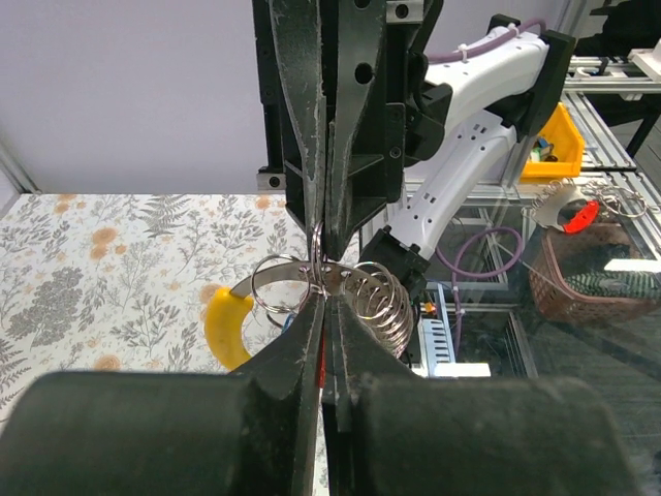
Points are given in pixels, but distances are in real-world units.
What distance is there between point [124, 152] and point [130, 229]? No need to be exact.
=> 7 inches.
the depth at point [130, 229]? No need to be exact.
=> 30 inches.
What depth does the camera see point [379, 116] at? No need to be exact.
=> 7 inches.
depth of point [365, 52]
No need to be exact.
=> 7 inches.
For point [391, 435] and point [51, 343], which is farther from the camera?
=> Point [51, 343].
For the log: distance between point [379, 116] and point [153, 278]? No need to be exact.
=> 24 inches.
